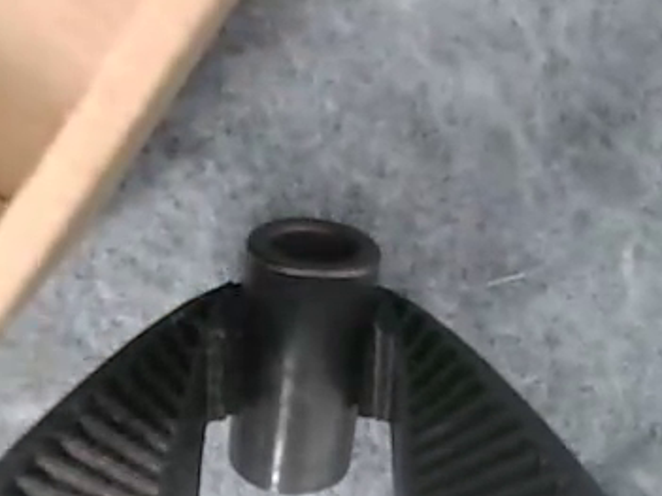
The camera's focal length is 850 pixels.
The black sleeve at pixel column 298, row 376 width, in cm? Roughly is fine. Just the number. 2
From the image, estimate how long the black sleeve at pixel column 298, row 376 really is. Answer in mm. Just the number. 37
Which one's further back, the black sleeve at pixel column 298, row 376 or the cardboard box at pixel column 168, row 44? black sleeve
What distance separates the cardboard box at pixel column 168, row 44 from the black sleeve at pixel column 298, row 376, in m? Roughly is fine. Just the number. 0.05
